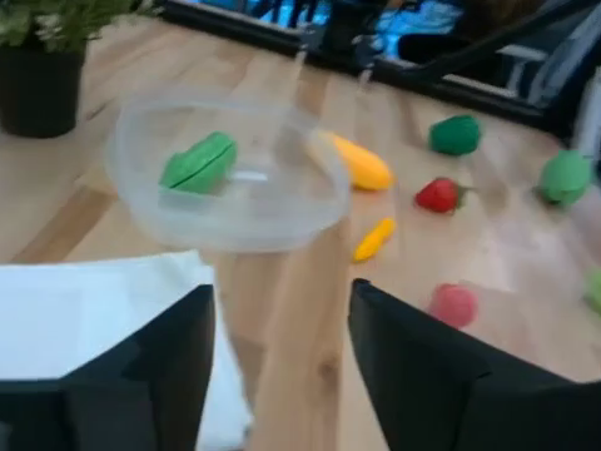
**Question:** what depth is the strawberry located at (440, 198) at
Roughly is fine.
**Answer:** About 38 centimetres.

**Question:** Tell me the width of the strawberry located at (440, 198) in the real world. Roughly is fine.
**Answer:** About 4 centimetres.

